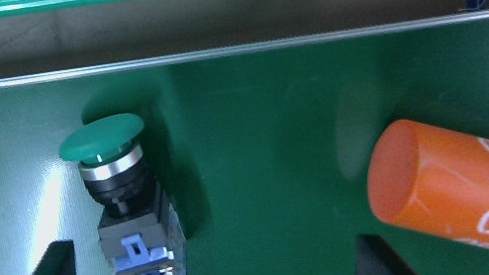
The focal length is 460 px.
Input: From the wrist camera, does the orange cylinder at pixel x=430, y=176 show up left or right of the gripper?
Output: Pretty sure it's right.
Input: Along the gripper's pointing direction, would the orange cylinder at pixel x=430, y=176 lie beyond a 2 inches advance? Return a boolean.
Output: False
